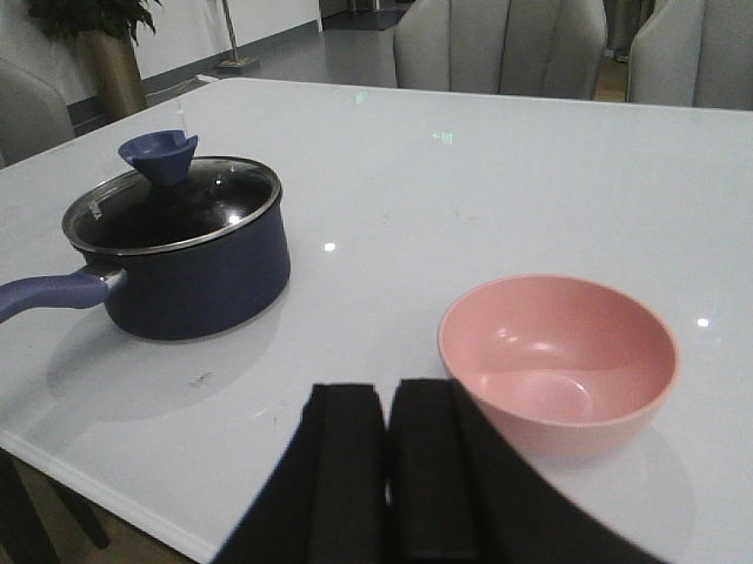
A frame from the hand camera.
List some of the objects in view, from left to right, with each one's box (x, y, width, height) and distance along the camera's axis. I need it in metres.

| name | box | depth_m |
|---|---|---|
| gray chair | [0, 59, 74, 105] | 1.244 |
| dark blue saucepan | [0, 132, 291, 208] | 0.408 |
| gray chair | [394, 0, 213, 99] | 1.291 |
| pink bowl | [438, 275, 240, 180] | 0.390 |
| gray chair | [627, 0, 126, 109] | 1.125 |

